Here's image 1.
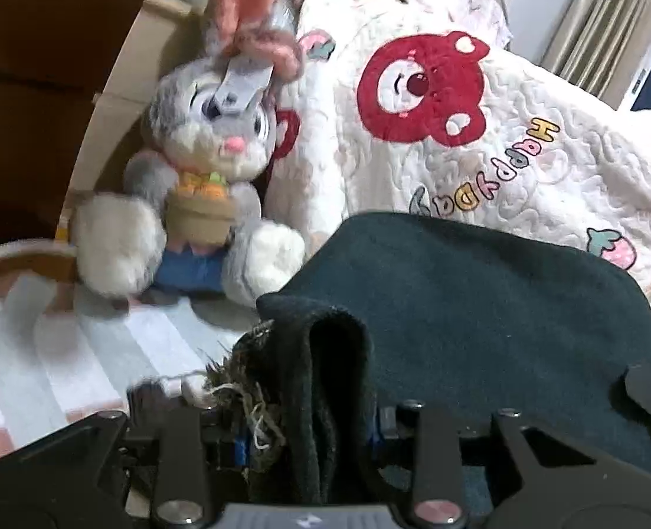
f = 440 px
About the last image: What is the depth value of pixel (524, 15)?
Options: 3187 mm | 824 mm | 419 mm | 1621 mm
1621 mm
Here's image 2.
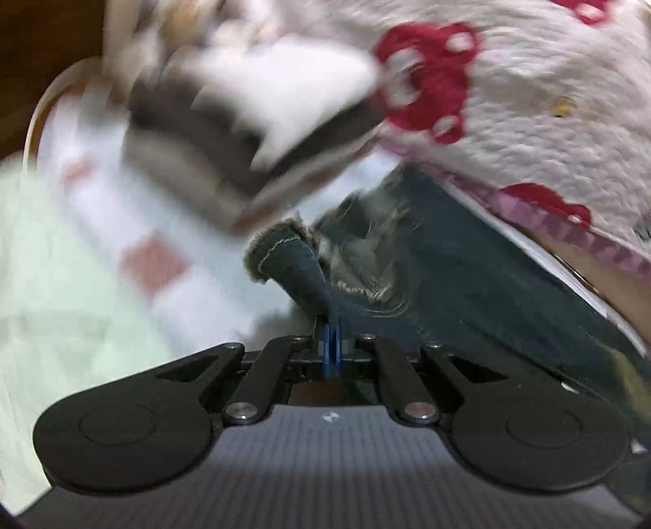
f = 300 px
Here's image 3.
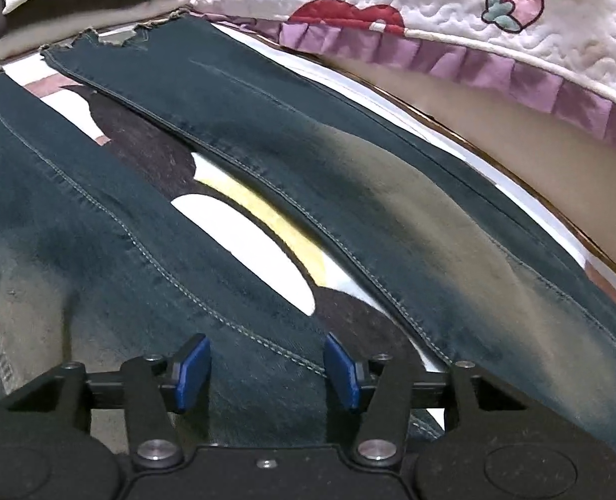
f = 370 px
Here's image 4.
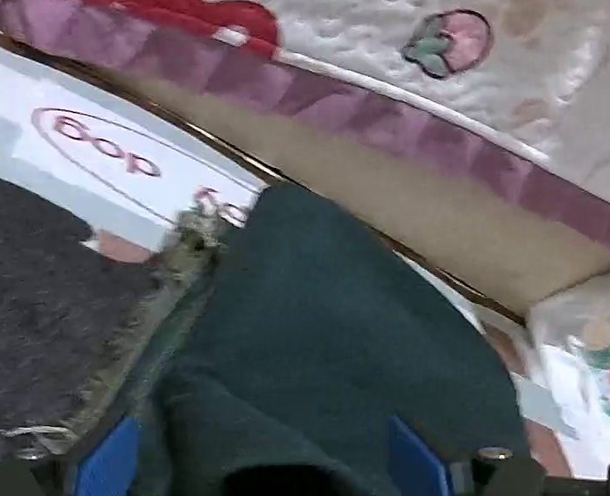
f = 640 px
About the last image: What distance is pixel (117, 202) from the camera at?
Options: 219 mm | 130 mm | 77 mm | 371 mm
371 mm
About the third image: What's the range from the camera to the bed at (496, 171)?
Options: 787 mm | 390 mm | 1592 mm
390 mm
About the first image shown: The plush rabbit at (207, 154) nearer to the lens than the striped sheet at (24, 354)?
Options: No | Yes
No
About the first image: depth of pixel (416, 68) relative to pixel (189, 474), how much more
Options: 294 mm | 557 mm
557 mm
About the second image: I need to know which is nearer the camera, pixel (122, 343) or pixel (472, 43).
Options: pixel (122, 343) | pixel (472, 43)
pixel (122, 343)
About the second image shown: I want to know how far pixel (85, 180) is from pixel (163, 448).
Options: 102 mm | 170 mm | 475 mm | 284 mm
475 mm
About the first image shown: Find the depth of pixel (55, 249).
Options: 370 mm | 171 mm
370 mm
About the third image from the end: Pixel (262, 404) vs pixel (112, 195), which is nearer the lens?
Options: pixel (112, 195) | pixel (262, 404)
pixel (262, 404)
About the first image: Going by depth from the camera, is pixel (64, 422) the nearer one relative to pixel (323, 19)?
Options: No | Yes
Yes
